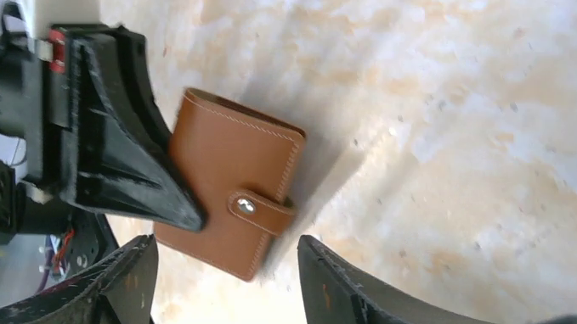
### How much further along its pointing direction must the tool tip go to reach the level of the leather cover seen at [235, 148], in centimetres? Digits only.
6.9

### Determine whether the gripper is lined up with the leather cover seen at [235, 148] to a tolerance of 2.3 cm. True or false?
True.

